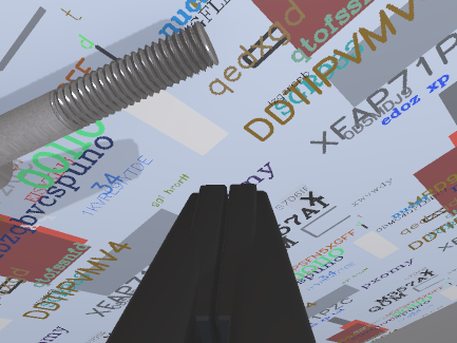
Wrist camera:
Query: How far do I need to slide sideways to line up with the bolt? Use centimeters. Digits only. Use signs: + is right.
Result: -3.3
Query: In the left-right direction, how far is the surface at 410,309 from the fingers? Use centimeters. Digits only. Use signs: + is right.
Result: 14.0
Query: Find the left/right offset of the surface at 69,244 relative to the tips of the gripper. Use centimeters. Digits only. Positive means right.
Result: -7.2
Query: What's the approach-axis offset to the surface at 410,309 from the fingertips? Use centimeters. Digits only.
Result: 11.6
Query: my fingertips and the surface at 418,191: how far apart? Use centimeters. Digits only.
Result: 12.8
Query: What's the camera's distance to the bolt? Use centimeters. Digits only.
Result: 9.0
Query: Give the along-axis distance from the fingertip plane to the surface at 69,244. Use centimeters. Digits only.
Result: 3.5
